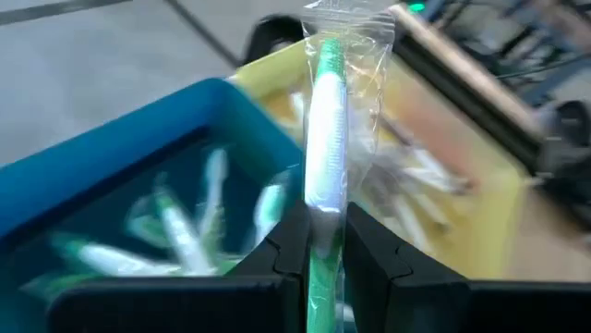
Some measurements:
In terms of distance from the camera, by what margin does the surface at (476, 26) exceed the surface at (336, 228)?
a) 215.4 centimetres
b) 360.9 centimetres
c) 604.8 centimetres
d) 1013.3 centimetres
a)
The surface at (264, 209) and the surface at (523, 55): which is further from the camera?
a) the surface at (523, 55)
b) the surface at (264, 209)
a)
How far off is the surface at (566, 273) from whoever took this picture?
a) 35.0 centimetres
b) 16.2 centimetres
a)
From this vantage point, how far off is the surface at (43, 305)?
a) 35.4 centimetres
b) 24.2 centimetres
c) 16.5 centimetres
c)
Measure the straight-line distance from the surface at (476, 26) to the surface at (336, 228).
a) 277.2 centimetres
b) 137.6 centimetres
a)
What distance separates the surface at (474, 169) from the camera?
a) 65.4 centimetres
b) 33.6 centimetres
b)
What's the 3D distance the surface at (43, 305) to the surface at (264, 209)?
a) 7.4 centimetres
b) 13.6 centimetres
b)
